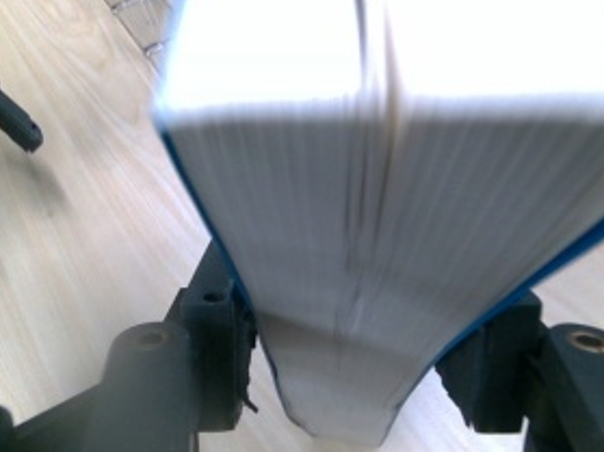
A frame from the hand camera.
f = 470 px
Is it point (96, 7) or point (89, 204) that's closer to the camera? Point (89, 204).
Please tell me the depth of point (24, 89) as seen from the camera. 40.3 cm.
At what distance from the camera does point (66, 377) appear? 27.3 cm.
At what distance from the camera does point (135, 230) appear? 32.0 cm.
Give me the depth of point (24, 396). 27.0 cm.
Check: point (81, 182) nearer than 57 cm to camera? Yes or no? Yes.
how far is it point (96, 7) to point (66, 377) 35.3 cm.
